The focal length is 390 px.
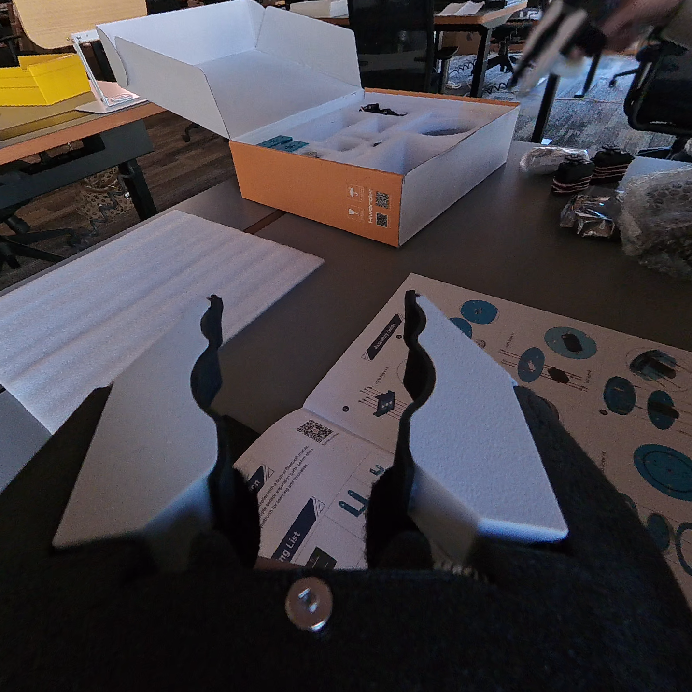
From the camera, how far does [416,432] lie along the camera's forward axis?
0.267 ft

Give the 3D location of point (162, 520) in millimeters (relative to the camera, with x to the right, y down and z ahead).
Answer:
(-30, 28, 62)

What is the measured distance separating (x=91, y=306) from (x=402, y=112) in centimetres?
59.7

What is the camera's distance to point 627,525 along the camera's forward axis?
0.07 metres

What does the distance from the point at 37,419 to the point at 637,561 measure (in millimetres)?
386

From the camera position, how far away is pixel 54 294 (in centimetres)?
41.9

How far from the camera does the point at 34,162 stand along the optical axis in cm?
96.7

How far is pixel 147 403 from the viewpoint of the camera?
0.271ft

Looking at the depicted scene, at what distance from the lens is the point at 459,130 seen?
627 millimetres

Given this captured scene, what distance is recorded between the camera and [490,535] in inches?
2.55

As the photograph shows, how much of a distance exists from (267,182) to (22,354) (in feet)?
1.19

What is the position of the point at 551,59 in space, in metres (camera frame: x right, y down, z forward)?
(0.247, -0.355, 0.486)

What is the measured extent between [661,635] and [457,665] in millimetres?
29

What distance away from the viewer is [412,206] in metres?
0.45

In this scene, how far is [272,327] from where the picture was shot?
37.9 cm

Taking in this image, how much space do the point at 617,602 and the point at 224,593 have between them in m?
0.05

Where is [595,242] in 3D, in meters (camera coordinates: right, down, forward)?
(0.283, -0.122, 0.471)
